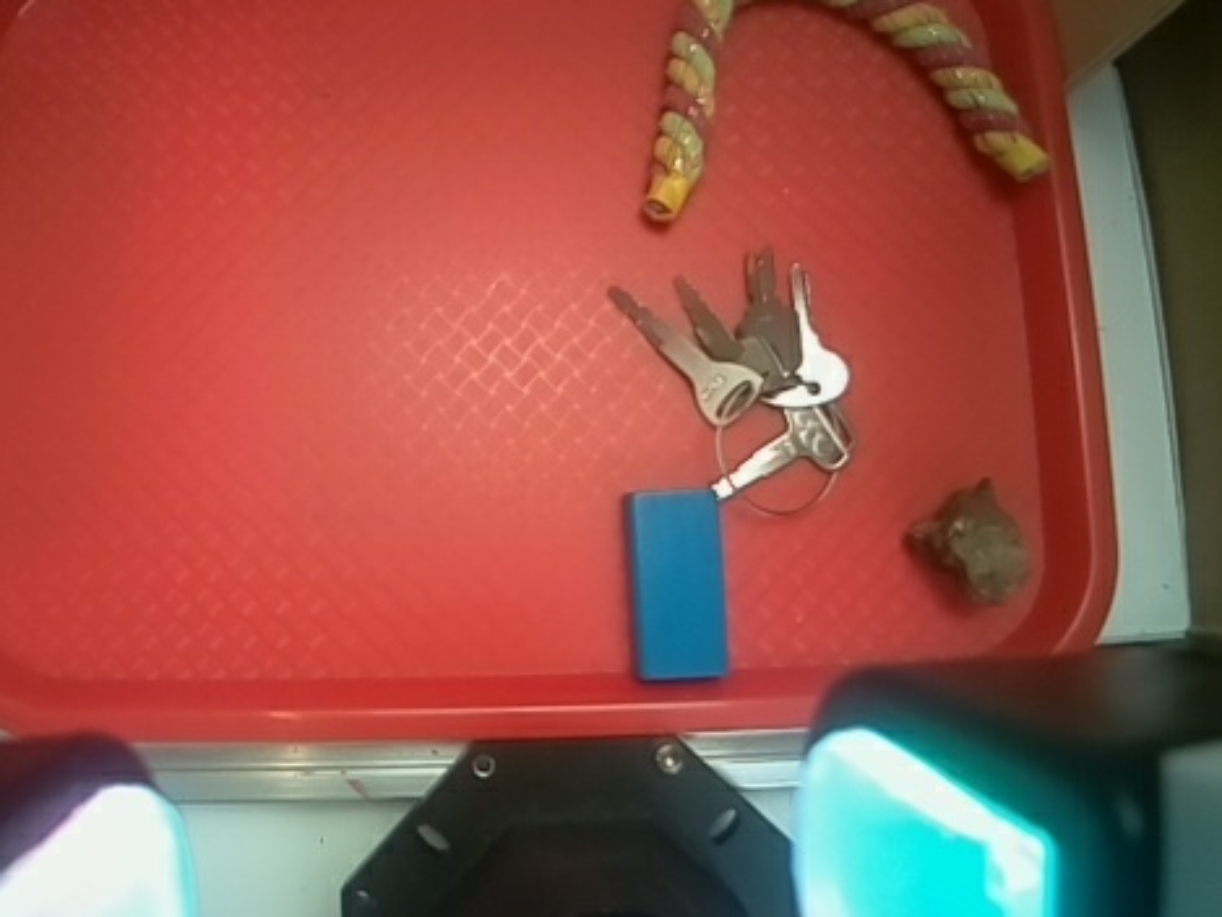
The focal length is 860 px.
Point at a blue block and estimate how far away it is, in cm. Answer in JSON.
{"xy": [676, 587], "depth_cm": 27.6}
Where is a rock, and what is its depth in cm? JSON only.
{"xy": [970, 537], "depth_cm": 26.5}
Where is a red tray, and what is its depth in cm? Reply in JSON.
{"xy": [227, 324], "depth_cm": 29.4}
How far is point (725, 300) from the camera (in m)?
0.296
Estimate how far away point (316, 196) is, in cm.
29.8
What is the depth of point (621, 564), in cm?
28.9
